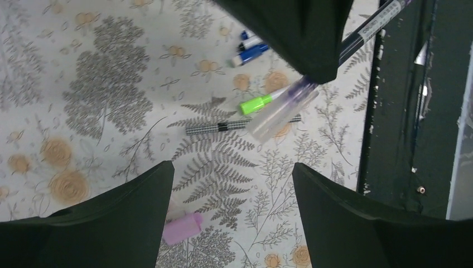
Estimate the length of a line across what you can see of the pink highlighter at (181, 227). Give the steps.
Actual span ≈ 2.3 cm
Opposite edges: (178, 218), (186, 238)
Span in pixels = √((186 - 178)² + (238 - 218)²) = 22 px
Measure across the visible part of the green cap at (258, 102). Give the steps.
Actual span ≈ 3.6 cm
Opposite edges: (242, 110), (271, 97)
Span in pixels = √((271 - 242)² + (110 - 97)²) = 32 px
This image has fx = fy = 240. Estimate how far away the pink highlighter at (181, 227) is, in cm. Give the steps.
Distance = focal length × actual span / span in pixels = 240 × 2.3 / 22 = 25.1 cm
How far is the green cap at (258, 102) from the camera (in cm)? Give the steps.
Distance = focal length × actual span / span in pixels = 240 × 3.6 / 32 = 27.0 cm
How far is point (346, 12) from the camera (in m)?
0.11
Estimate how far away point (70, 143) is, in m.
0.25
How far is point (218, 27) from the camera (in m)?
0.26
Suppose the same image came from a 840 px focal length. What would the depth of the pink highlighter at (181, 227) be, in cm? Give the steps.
Distance = focal length × actual span / span in pixels = 840 × 2.3 / 22 = 87.8 cm
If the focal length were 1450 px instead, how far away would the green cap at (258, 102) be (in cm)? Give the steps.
Distance = focal length × actual span / span in pixels = 1450 × 3.6 / 32 = 163.1 cm
